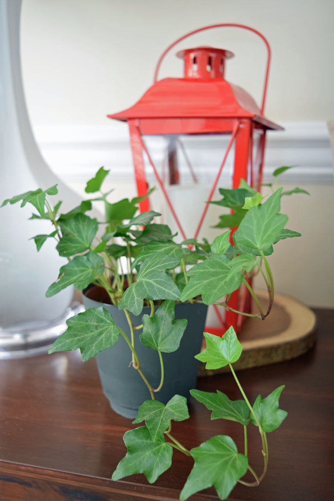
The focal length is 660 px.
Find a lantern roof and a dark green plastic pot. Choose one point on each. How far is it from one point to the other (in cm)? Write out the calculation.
Lantern roof: at (196, 93), depth: about 61.8 cm
Dark green plastic pot: at (173, 362), depth: about 53.6 cm
Gap across the image: about 23.9 cm
Depth gap = 61.8 - 53.6 = 8.2 cm
Total distance = sqrt(gap across the image^2 + depth gap^2) = sqrt(23.9^2 + 8.2^2) = 25.3 cm
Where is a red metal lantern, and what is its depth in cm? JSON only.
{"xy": [196, 119], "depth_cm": 61.9}
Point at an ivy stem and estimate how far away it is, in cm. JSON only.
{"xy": [258, 424], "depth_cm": 44.6}
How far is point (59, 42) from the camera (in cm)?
91.9
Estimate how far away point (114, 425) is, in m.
0.54
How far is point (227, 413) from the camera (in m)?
0.46
